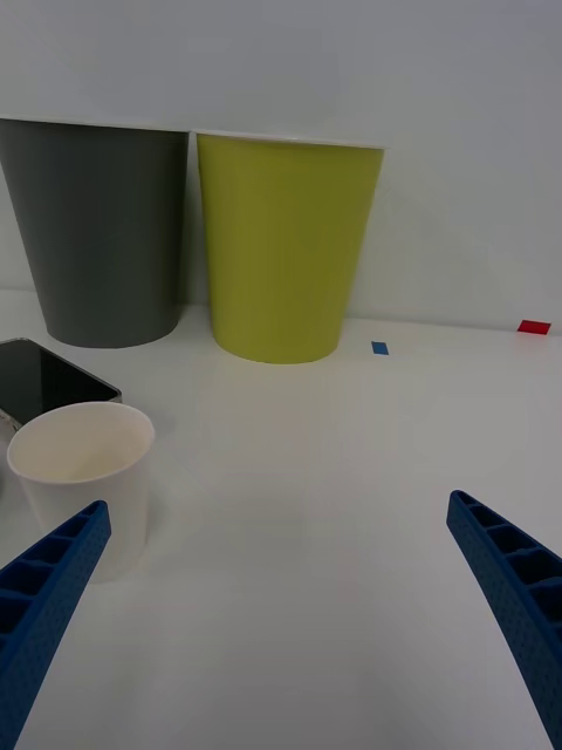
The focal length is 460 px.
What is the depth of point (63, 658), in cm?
22.1
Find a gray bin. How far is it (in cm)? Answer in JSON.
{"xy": [100, 232], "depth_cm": 45.0}
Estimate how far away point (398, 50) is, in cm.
51.7
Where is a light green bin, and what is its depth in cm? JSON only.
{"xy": [287, 245], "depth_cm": 44.8}
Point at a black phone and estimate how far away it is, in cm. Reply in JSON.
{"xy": [40, 379], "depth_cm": 37.8}
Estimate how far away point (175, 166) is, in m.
0.467
